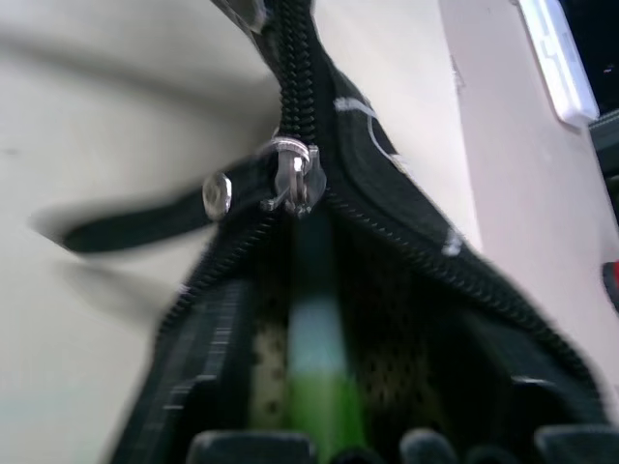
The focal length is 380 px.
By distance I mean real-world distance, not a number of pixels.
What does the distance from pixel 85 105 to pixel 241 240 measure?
0.106 meters

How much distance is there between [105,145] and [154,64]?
0.044 metres

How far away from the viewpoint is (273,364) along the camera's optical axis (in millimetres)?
76

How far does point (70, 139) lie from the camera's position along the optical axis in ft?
0.427

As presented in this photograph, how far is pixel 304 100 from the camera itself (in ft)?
0.255

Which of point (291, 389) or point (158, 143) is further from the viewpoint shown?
point (158, 143)

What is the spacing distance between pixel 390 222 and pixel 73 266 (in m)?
0.102

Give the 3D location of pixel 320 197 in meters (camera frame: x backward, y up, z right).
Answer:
(-0.072, 0.006, 0.003)

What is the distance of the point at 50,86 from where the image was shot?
0.432 ft

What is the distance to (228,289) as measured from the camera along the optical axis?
2.71 inches

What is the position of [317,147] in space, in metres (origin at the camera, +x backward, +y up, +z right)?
(-0.074, 0.016, 0.003)

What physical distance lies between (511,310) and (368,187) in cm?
3.2

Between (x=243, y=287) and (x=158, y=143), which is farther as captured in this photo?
(x=158, y=143)

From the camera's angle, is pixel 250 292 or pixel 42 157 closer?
pixel 250 292

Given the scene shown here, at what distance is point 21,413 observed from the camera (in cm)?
10.5

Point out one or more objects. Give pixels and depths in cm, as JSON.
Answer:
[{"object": "zipper slider", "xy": [291, 178], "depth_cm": 7.0}, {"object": "light-green highlighter", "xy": [319, 388], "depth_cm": 7.4}]

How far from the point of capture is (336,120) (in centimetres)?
7.8

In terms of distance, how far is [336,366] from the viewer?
0.250ft
